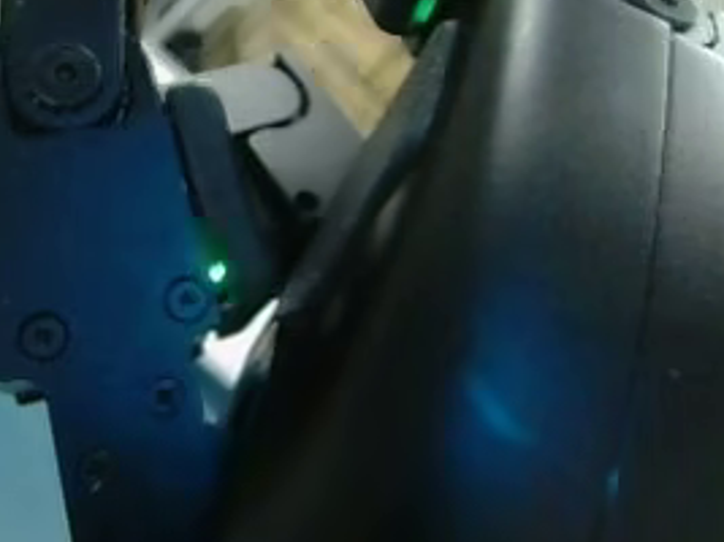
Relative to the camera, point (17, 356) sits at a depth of 2.7 inches.
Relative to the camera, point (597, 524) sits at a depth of 2.2 inches.
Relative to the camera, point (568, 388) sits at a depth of 2.3 inches.
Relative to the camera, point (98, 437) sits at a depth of 2.7 inches.
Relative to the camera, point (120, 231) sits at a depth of 2.7 inches.
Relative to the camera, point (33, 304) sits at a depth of 2.7 inches.
